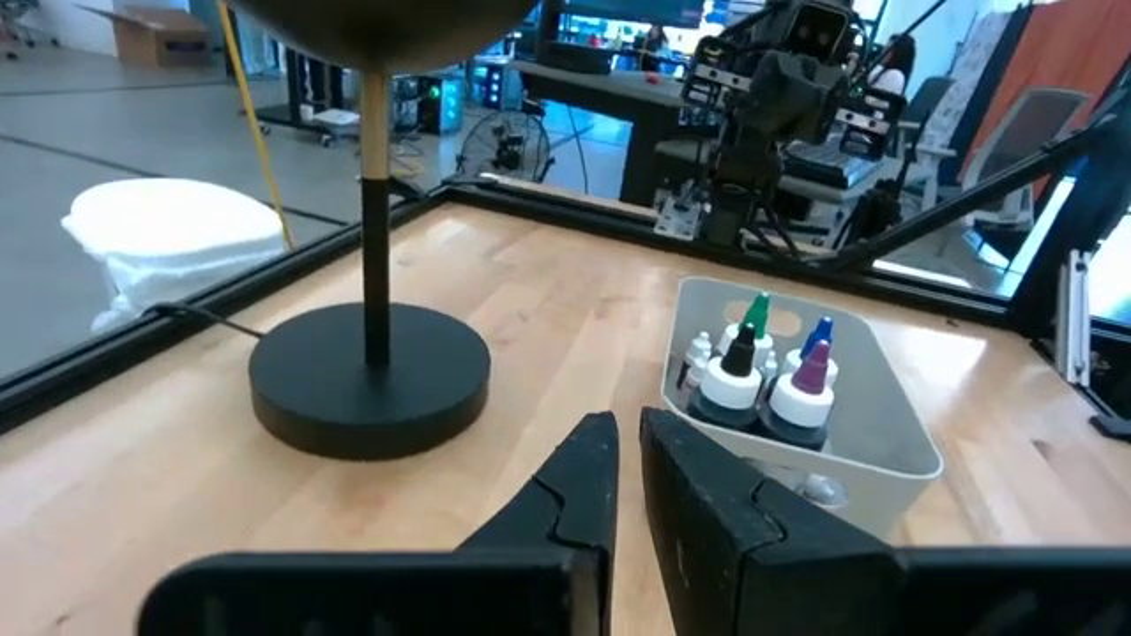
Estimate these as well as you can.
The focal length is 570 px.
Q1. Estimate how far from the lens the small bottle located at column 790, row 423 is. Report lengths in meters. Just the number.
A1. 0.278

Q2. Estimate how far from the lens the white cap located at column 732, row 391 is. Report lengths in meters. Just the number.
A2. 0.275

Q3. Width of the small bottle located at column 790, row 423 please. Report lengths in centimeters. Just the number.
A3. 2.7

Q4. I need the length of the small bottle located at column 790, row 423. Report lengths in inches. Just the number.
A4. 1.6

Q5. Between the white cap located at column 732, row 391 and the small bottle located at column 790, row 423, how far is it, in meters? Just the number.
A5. 0.034

